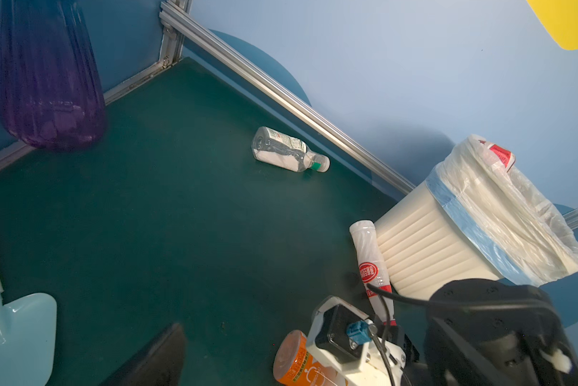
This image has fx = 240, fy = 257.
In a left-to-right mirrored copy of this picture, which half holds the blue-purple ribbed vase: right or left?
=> right
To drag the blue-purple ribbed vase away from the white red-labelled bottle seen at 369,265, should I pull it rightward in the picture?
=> no
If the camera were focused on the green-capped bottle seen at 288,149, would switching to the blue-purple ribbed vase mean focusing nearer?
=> yes
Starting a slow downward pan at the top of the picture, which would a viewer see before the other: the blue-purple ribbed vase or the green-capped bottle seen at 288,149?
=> the blue-purple ribbed vase
